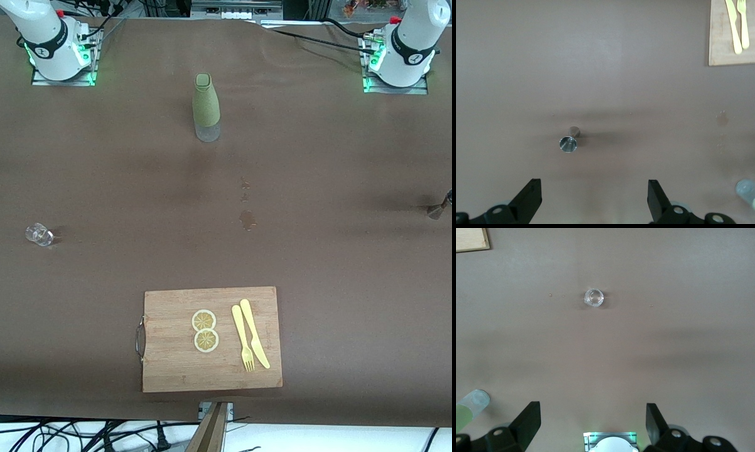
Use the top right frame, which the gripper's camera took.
(1) Forward gap along the gripper's axis between gripper tips and the small metal jigger @ (568, 143) (centimeters)? Just the number.
Solution: 33.8
(2) Give the lateral move that would center the gripper on the small metal jigger @ (568, 143). Report lengths in centimeters. Just the number. Use signs: + is right.
Solution: -9.7
